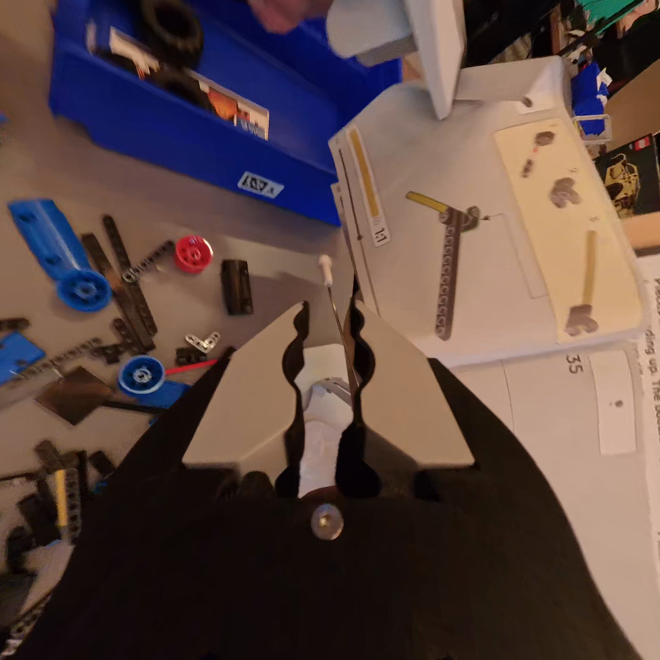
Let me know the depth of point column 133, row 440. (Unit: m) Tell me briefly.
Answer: Maybe 0.230 meters.
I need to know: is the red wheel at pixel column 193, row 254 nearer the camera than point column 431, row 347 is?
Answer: No.
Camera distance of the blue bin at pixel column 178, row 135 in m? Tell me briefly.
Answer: Approximately 0.211 meters.
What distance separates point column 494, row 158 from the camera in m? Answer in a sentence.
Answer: Point column 494, row 158 sits about 0.143 meters away.
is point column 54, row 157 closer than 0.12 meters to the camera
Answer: No.
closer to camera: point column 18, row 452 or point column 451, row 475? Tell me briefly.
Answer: Point column 451, row 475, by the look of it.
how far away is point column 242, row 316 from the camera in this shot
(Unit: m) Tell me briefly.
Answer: About 0.294 meters.
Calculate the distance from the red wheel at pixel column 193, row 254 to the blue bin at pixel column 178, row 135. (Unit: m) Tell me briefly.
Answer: Approximately 0.092 meters.
